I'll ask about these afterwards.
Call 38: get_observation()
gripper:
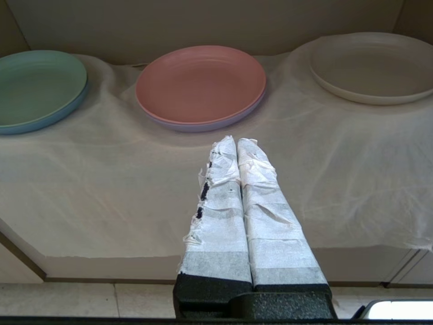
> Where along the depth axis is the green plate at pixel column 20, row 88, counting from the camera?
The green plate at pixel column 20, row 88 lies at roughly 47.7 cm from the camera.
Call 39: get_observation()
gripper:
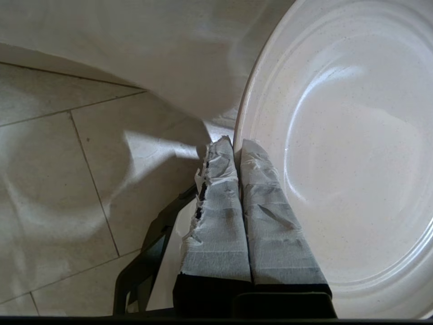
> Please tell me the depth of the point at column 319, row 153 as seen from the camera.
The photo places the point at column 319, row 153 at a depth of 16.7 cm.
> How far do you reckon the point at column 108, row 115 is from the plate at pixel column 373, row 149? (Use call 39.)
The straight-line distance between the point at column 108, row 115 and the plate at pixel column 373, row 149 is 54.9 cm.
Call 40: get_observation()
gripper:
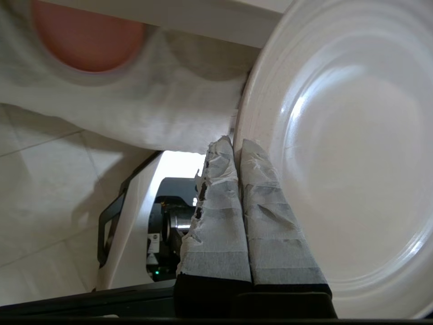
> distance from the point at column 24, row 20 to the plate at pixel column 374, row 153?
The vector from the point at column 24, row 20 to the plate at pixel column 374, row 153 has a length of 58.2 cm.
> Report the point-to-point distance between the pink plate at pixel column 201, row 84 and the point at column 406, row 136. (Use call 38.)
The actual distance between the pink plate at pixel column 201, row 84 and the point at column 406, row 136 is close to 30.4 cm.
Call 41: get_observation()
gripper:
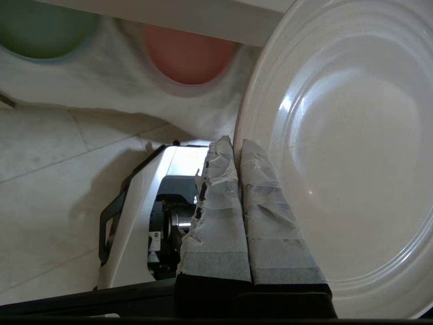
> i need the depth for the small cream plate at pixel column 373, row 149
Looking through the camera, the small cream plate at pixel column 373, row 149 is about 17.9 cm away.
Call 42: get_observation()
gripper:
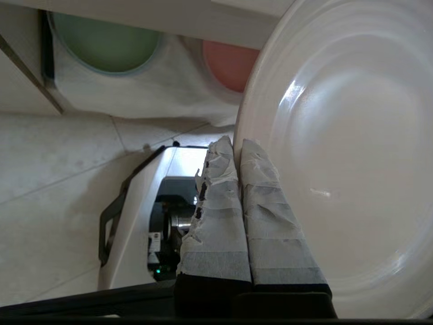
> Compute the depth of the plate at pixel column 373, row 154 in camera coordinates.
The plate at pixel column 373, row 154 lies at roughly 18.0 cm from the camera.
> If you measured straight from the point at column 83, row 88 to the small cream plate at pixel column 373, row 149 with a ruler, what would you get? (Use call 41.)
Measured point to point, the point at column 83, row 88 and the small cream plate at pixel column 373, row 149 are 54.5 cm apart.
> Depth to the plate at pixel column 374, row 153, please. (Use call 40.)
The camera is separated from the plate at pixel column 374, row 153 by 18.0 cm.
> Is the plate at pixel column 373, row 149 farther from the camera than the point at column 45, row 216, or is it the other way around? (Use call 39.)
Depth comparison of the plate at pixel column 373, row 149 and the point at column 45, row 216: the farther is the point at column 45, row 216.
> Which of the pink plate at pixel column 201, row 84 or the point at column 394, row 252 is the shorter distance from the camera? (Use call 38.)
Measured from the camera, the closer of the pink plate at pixel column 201, row 84 and the point at column 394, row 252 is the pink plate at pixel column 201, row 84.
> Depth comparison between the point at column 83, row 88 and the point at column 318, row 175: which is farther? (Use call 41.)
Of the pair the point at column 83, row 88 and the point at column 318, row 175, the one farther out is the point at column 83, row 88.
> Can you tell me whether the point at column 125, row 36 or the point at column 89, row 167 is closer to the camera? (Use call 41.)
In the comparison between the point at column 125, row 36 and the point at column 89, row 167, the closer to the camera is the point at column 125, row 36.
